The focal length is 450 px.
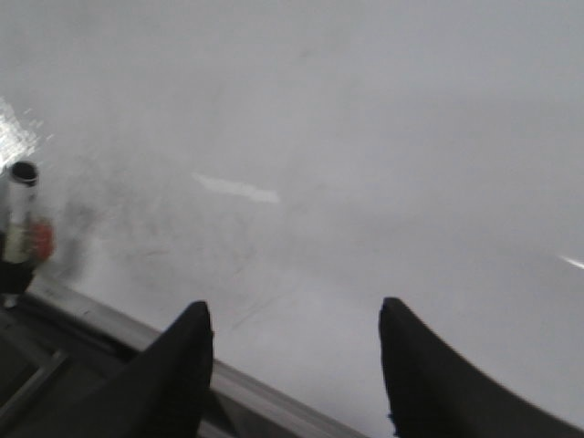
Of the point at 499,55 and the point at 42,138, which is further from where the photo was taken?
the point at 42,138

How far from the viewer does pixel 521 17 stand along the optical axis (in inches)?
8.50

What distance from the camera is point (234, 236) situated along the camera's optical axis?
293 millimetres

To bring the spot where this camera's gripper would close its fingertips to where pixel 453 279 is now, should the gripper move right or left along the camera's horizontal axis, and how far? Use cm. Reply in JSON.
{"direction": "right", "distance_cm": 8.1}

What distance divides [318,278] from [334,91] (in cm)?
11.0

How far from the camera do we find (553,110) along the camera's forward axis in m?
0.21

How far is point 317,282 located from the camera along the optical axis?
0.879 ft

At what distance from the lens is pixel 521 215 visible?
218 millimetres

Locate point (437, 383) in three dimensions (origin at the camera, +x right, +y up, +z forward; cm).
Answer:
(2.3, -2.8, 7.2)

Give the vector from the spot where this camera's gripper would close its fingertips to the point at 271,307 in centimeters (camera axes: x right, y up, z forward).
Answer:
(-1.6, -3.0, 16.5)

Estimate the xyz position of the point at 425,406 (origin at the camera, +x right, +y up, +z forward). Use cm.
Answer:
(2.3, -3.4, 7.8)

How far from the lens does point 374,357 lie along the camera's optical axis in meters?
0.25

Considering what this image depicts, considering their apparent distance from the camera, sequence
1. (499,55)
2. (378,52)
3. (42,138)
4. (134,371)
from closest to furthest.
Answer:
(134,371) → (499,55) → (378,52) → (42,138)

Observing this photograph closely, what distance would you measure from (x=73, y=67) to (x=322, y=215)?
240 mm

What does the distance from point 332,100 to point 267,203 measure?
0.07 m

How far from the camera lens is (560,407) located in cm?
21.4

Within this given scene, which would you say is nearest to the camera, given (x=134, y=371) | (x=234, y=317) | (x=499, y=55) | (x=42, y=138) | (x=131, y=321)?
(x=134, y=371)

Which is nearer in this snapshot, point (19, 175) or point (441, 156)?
point (441, 156)

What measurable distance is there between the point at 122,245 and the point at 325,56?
20.2 centimetres

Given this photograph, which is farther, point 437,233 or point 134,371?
point 437,233

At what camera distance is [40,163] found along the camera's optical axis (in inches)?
14.82

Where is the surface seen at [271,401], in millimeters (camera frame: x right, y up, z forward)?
(-15, -120, 280)

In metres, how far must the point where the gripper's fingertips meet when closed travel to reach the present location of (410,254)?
0.14

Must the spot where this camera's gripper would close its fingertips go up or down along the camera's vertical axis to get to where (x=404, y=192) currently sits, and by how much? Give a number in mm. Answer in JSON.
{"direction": "up", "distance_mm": 41}

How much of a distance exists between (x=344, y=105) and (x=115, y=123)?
18.2 cm

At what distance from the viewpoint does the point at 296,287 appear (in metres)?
0.27

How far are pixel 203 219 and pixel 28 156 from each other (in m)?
0.19
